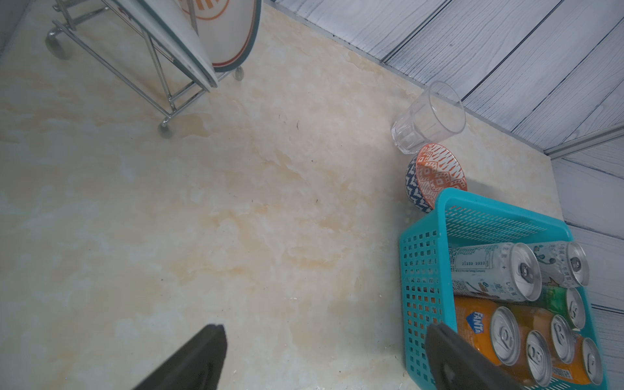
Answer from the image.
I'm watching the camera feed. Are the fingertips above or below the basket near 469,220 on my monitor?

Below.

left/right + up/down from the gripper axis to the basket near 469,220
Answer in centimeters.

22.8 centimetres to the right, then 8.1 centimetres down.

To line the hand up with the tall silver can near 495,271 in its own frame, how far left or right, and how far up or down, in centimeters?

21.4 centimetres to the right, then 9.9 centimetres down.

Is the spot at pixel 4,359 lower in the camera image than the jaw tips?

Yes.

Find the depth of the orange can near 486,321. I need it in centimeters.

~25.8 centimetres.

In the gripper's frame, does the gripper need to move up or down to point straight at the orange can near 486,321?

Down.

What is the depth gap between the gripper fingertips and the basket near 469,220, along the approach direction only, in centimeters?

~22.3 centimetres.

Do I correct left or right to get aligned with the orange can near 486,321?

Right.

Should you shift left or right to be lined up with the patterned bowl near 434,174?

Right.

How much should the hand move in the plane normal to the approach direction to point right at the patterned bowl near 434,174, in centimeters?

19.8 centimetres to the right, then 3.7 centimetres down.

